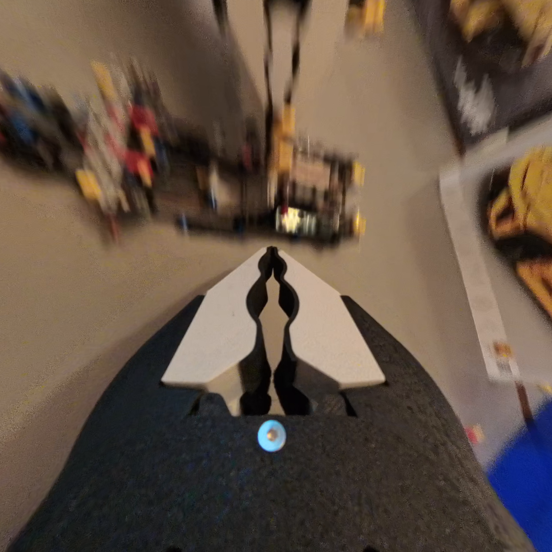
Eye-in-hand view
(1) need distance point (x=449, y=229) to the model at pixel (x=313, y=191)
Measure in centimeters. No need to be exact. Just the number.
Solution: 23
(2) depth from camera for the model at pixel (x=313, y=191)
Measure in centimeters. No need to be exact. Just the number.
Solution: 17
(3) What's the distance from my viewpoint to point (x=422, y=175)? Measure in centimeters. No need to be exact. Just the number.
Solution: 29
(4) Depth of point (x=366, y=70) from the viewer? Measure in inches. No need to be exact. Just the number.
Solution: 11
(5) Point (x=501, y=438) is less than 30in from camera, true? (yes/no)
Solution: Yes.
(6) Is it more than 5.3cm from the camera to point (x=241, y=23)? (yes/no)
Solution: Yes.
